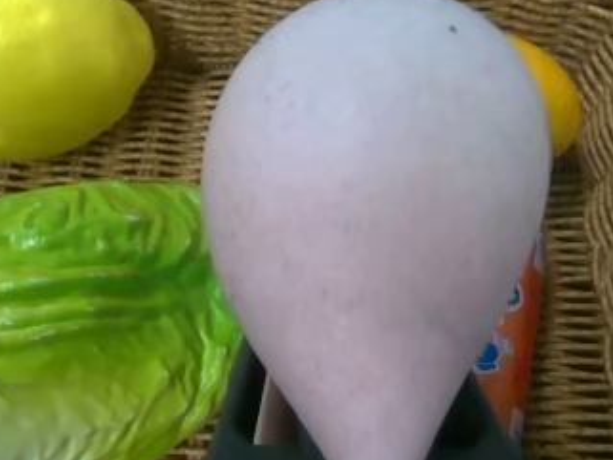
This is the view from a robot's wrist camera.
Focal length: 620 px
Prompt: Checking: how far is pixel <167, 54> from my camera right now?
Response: Estimated at 10.7 inches.

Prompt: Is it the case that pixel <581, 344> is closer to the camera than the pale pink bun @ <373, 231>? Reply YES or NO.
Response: NO.

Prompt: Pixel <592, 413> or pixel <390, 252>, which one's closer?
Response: Pixel <390, 252> sits closer.

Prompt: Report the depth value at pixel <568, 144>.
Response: Depth: 9.8 inches.

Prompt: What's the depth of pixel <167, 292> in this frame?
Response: That's 6.7 inches.

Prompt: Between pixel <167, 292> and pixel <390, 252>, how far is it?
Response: About 4.1 inches apart.

